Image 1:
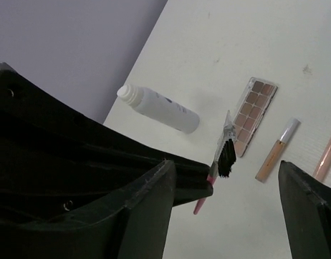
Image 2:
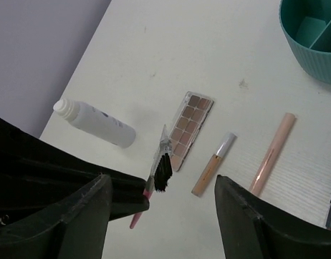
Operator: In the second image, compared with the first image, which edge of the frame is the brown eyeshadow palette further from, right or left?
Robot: right
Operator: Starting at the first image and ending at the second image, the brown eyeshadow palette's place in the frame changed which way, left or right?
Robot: left
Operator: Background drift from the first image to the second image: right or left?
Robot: left
